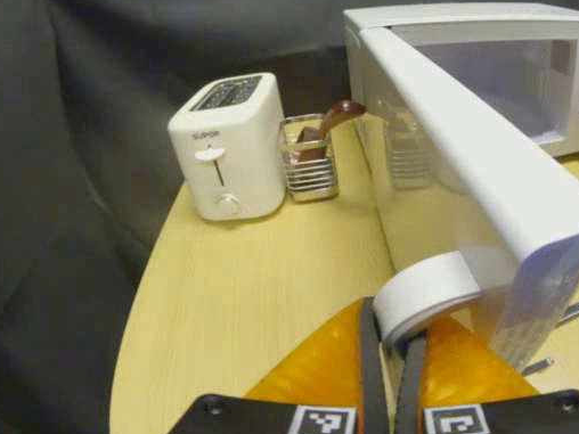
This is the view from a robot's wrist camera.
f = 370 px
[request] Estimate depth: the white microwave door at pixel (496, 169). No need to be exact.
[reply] It's about 10 centimeters away.
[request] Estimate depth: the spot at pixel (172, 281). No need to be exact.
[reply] It's about 46 centimeters away.
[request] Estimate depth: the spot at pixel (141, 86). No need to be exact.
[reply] It's about 71 centimeters away.
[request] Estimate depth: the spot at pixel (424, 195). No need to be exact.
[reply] It's about 17 centimeters away.
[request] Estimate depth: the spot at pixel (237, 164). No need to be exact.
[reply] It's about 47 centimeters away.
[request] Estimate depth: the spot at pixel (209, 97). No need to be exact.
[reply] It's about 53 centimeters away.
